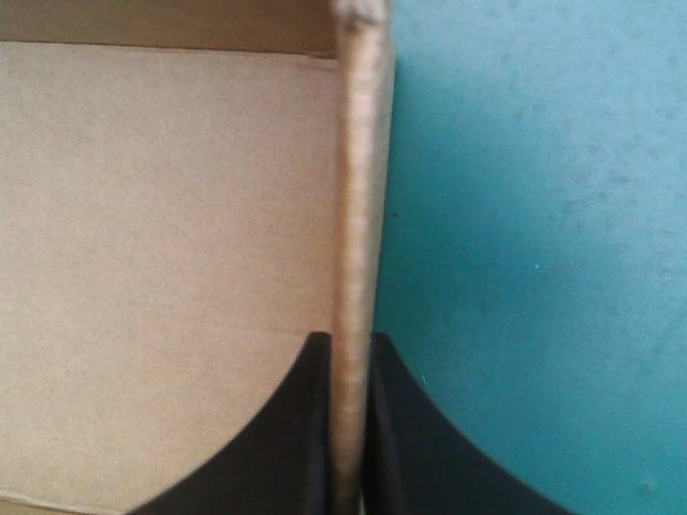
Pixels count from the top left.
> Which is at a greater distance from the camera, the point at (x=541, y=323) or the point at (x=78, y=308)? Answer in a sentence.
In this photo, of the point at (x=541, y=323) and the point at (x=78, y=308), the more distant one is the point at (x=78, y=308).
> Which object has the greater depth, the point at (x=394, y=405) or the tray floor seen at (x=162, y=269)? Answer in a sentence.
Ranking the point at (x=394, y=405) and the tray floor seen at (x=162, y=269) by depth, the farther comes out as the tray floor seen at (x=162, y=269).
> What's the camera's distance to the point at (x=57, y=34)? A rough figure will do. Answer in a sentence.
From the viewpoint of this photo, the point at (x=57, y=34) is 6 inches away.
